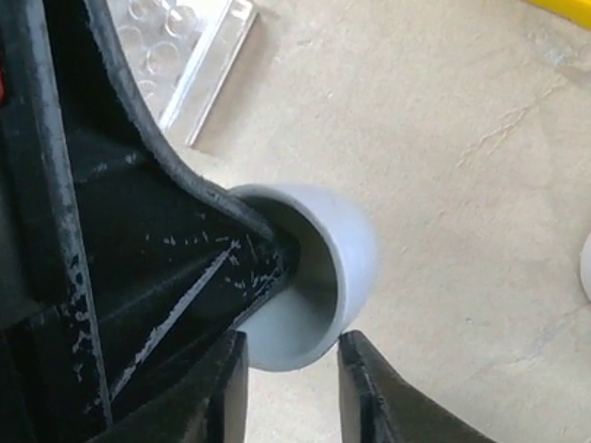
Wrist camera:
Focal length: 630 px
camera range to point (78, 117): 0.09 meters
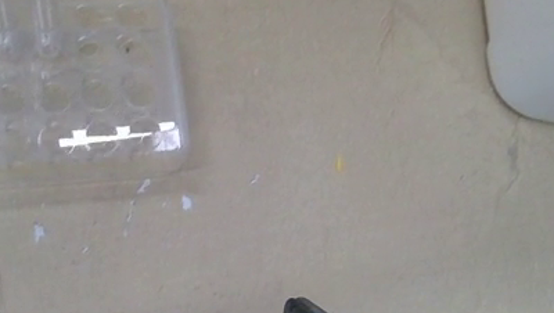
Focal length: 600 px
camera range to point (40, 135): 0.27 meters
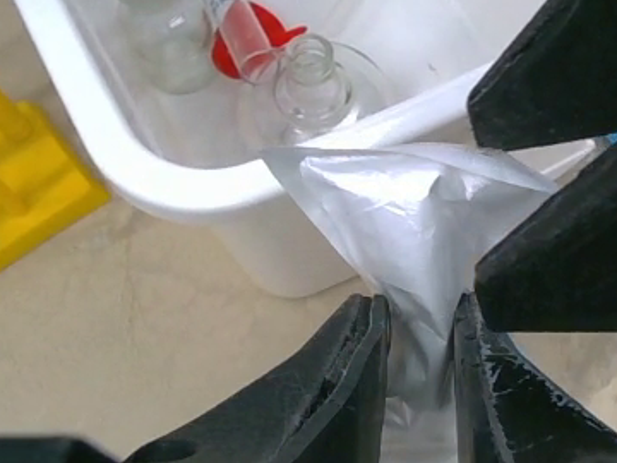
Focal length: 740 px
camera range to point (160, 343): 0.40 meters
